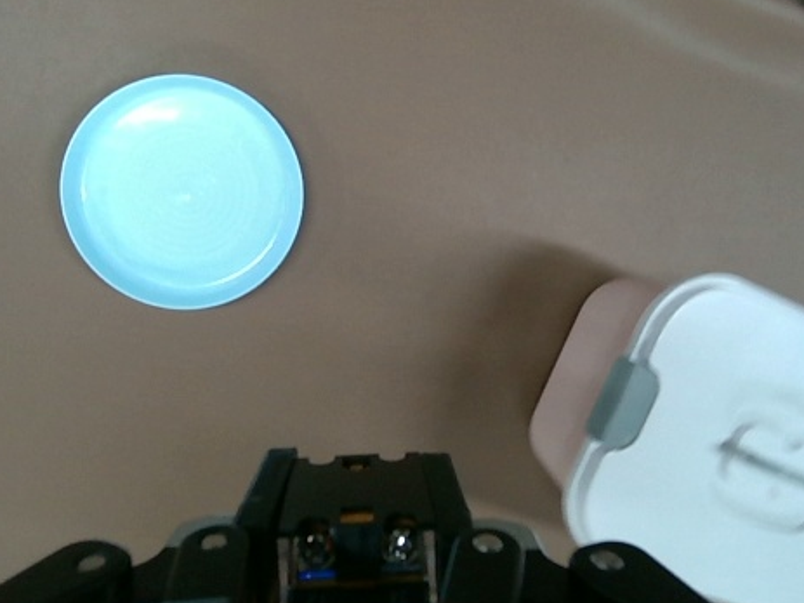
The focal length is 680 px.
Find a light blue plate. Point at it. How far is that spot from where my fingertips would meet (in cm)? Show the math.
Where the fingertips would meet: pixel (359, 512), depth ≈ 16.4 cm
Light blue plate: pixel (181, 179), depth ≈ 54.2 cm
Ahead = object depth − fingertip depth = 54.2 − 16.4 = 37.8 cm
Right of the fingertips ≈ -16.7 cm
Down from the fingertips ≈ -12.5 cm
Total distance = √(ahead² + right² + down²) = √(37.8² + (-16.7)² + (-12.5)²) = 43.2 cm
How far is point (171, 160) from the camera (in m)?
0.538
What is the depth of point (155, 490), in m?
0.577
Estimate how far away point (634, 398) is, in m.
0.486
